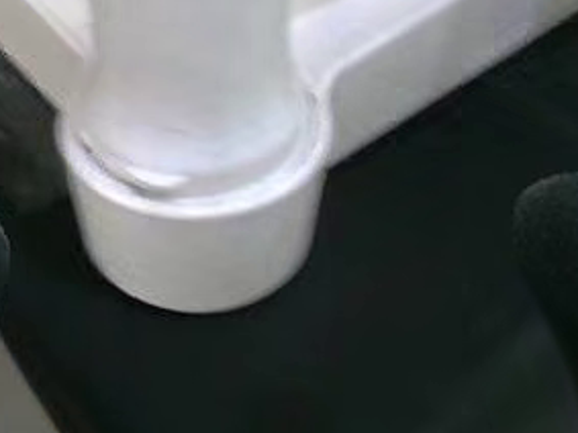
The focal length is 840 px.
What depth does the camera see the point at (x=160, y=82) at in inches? Around 6.0 inches.
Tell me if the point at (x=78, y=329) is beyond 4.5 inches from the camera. Yes.
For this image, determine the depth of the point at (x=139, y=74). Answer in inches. Around 6.0 inches.
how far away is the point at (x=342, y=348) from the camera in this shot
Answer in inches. Around 7.6 inches.
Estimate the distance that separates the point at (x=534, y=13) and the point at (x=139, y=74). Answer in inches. Around 6.0 inches.
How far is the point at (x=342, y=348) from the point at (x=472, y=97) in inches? Around 3.7 inches.
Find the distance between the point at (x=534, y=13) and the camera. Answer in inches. Around 10.2 inches.
